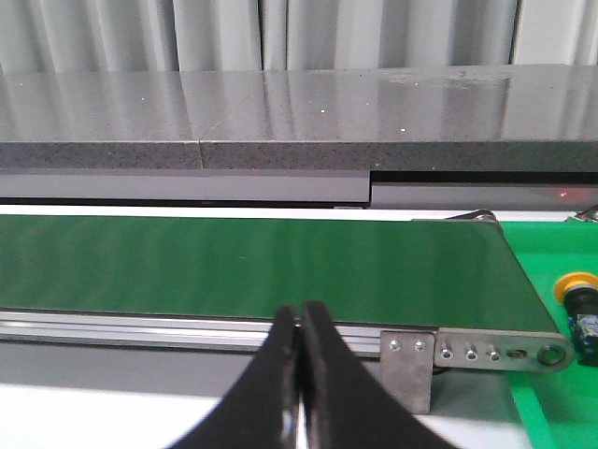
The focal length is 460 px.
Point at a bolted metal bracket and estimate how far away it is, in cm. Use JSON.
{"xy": [405, 350], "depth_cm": 29.4}
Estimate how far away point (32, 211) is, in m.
0.647
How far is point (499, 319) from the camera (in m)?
0.294
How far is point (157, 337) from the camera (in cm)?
31.6
